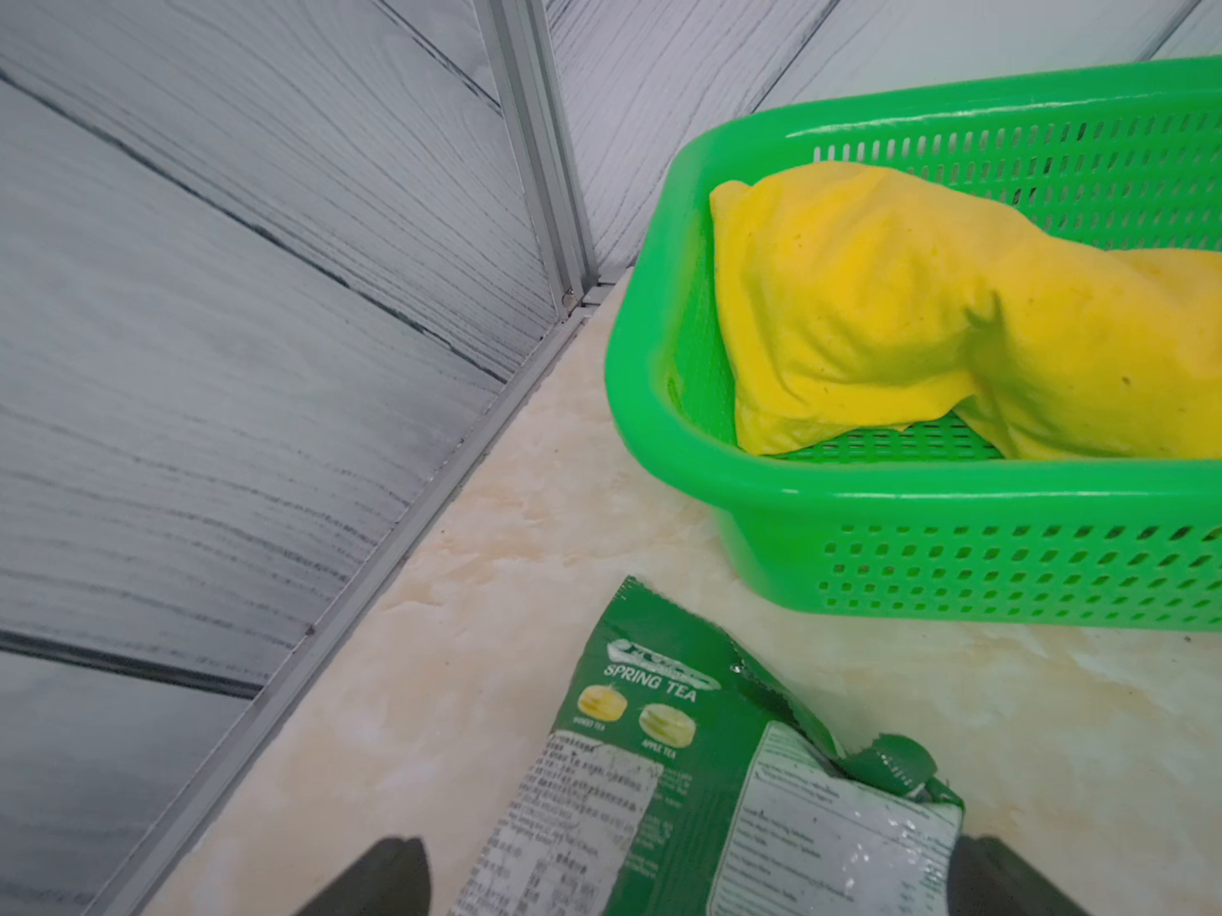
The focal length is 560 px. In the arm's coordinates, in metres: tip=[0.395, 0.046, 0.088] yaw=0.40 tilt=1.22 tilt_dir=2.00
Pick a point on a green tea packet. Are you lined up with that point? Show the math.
Green tea packet: at (656, 786)
Spot straight below the gripper: (679, 904)
Gap right in the image ≈ -0.006 m
Gap up in the image ≈ 0.025 m
Image right, in the arm's axes = (cos(yaw), sin(yaw)) = (cos(0.40), sin(0.40)) = (0.921, 0.389)
Image up, in the arm's axes = (-sin(yaw), cos(yaw)) = (-0.389, 0.921)
Move = gap right × image right + gap up × image up = -0.006 × (0.921, 0.389) + 0.025 × (-0.389, 0.921) = (-0.015, 0.021) m
Target = tip + move = (0.395, 0.046) + (-0.015, 0.021) = (0.380, 0.067) m
Length of the move = √((-0.015)² + 0.021²) = 0.026 m
Lined up (within 0.02 m)? 0.026 ≥ 0.02, so no
